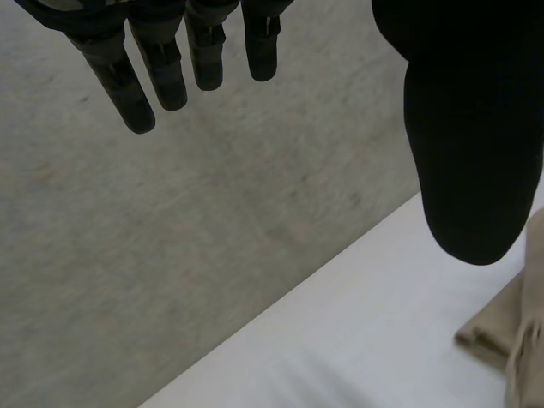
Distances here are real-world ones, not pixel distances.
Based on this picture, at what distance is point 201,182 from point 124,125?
164 mm

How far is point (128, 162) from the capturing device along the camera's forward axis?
587 mm

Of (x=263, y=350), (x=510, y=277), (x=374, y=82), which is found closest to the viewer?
(x=510, y=277)

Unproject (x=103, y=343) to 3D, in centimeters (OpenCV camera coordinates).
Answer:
(-28.0, 23.2, 55.4)

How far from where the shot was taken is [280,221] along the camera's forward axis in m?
0.66

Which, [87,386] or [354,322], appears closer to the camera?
[354,322]

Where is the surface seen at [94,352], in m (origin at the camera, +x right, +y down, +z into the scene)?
(-0.292, 0.246, 0.549)

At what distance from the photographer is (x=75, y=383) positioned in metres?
0.54

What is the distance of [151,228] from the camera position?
59.0 cm

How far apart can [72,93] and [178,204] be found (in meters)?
0.26

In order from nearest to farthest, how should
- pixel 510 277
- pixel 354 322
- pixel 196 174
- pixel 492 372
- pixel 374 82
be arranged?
pixel 492 372 < pixel 510 277 < pixel 354 322 < pixel 196 174 < pixel 374 82

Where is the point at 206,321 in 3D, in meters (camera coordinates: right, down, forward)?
(-0.118, 0.213, 0.604)

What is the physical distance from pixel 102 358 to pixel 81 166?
32.3 cm

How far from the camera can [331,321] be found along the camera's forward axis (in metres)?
0.45

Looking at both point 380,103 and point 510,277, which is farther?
point 380,103

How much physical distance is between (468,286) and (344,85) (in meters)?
0.51

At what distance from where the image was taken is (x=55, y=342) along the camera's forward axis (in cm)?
53.5

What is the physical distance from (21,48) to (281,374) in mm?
643

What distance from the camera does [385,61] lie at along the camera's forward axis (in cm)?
75.8

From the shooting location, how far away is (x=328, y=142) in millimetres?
701

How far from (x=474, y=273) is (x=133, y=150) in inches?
21.38

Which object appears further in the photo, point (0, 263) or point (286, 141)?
point (286, 141)

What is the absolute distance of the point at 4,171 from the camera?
0.53m
